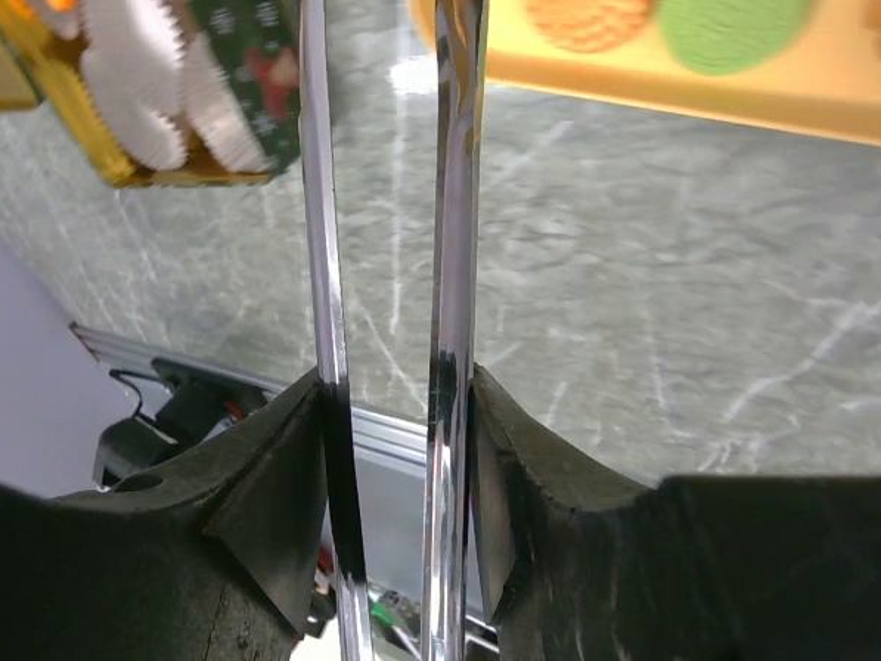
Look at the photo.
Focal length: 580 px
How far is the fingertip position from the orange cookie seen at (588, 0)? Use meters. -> About 0.153 m from the orange cookie seen at (588, 0).
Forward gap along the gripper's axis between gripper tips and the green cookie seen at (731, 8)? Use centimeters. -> 11.5 cm from the fingertips.
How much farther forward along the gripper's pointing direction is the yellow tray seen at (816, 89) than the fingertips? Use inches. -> Approx. 4.1 in.
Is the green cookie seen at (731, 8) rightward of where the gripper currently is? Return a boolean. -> True
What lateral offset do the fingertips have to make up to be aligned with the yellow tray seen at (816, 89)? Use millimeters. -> It comes to 142 mm to the right.
